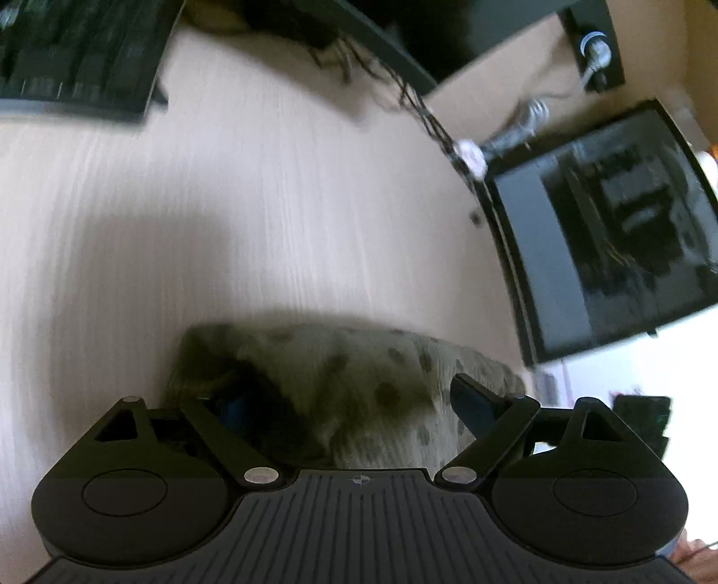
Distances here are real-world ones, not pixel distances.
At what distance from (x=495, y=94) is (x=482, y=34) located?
1.139 feet

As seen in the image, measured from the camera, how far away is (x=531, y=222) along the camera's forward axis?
0.504 m

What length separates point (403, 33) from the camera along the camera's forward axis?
16.2 cm

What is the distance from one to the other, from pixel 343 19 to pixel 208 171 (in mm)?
124

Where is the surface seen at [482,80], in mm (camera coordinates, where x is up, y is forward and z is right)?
(350, 412, 188)

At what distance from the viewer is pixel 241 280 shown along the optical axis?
0.524 feet

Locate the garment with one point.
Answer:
(341, 382)

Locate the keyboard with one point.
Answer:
[76, 54]

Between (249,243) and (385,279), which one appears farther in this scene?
(385,279)

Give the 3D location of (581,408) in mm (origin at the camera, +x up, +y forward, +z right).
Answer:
(-31, 78, 64)

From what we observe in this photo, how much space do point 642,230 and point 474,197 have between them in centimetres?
29.8

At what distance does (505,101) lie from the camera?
0.456 meters

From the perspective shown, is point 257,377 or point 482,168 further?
point 482,168

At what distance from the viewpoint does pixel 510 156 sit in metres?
0.531

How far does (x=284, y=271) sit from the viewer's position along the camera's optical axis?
18.3cm

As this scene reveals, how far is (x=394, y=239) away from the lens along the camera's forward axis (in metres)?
0.283

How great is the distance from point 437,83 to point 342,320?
192mm

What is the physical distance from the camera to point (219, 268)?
0.499ft

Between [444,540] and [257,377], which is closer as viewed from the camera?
[444,540]
